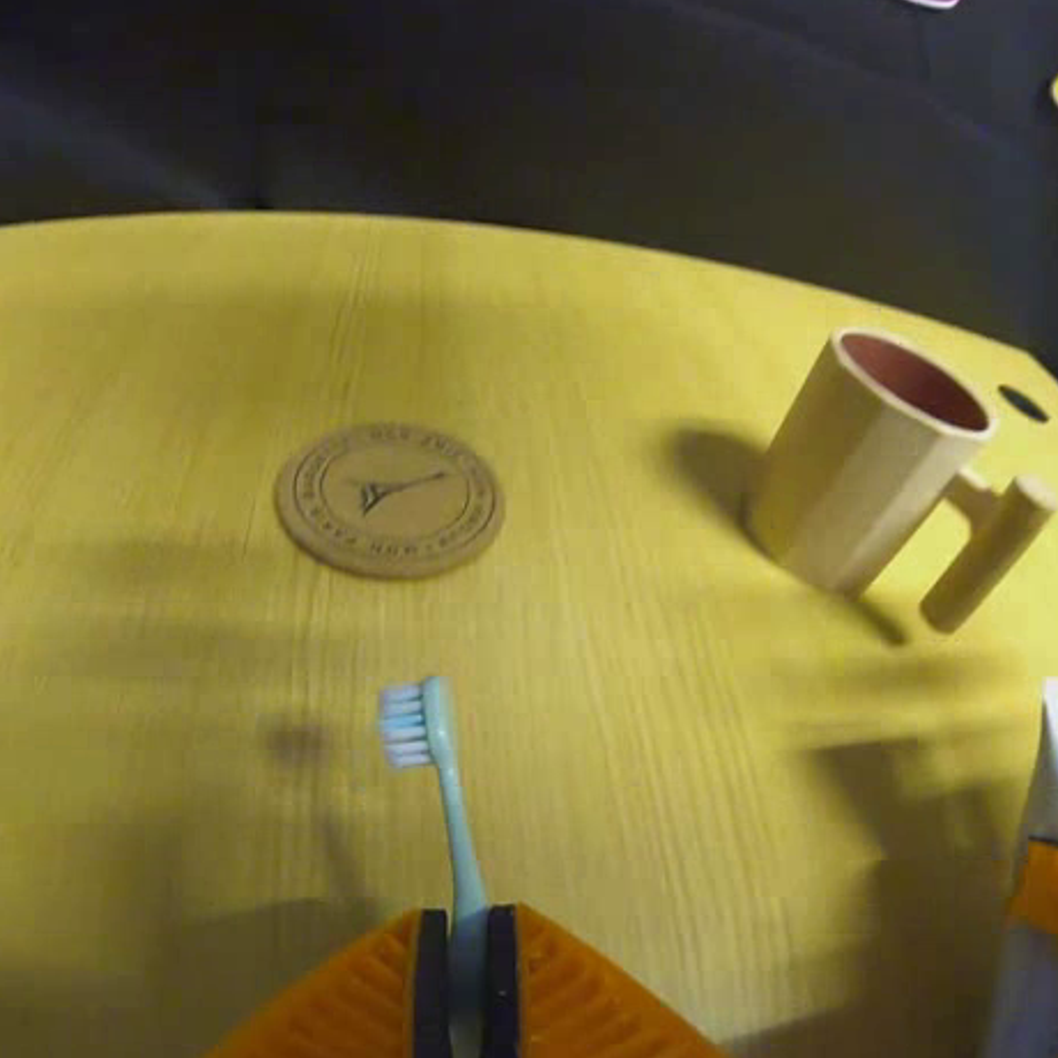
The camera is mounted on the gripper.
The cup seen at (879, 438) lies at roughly 24 cm from the camera.
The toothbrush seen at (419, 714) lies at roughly 17 cm from the camera.
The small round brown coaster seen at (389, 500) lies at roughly 29 cm from the camera.
